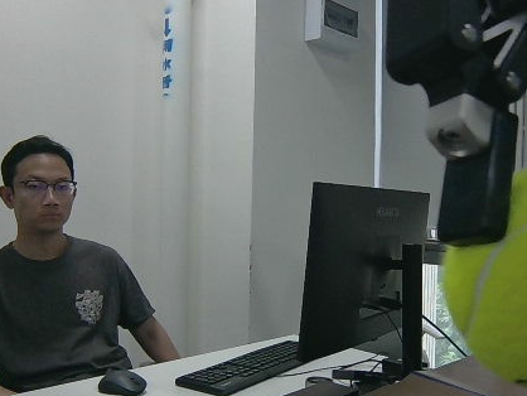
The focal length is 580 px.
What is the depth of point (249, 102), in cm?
238.2
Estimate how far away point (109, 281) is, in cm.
171.5
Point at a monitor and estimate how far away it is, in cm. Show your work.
Position in the image: (362, 230)
Edge pixels: (359, 344), (370, 188)
Apparent size = sqrt((370 - 359)^2 + (344 - 188)^2) = 156 px
True size ≈ 31.5 cm
Depth = focal length * true size / apparent size = 580 * 31.5 / 156 = 117.1 cm
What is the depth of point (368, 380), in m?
1.212
